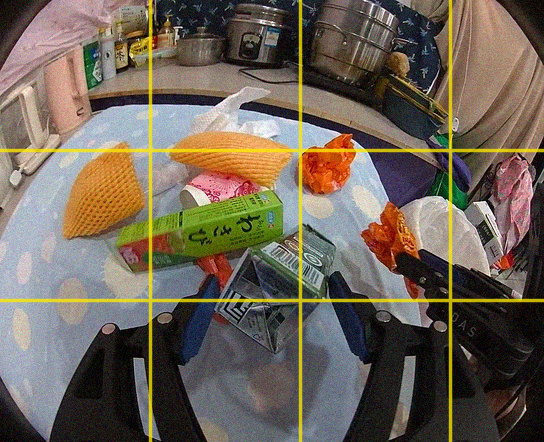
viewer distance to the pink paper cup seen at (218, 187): 198 mm
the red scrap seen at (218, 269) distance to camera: 175 mm
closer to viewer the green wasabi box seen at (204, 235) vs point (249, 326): point (249, 326)
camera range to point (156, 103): 412 mm
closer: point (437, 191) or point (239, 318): point (239, 318)
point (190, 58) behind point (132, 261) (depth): 370 mm
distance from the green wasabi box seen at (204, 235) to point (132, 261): 77 mm
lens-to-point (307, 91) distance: 501 mm
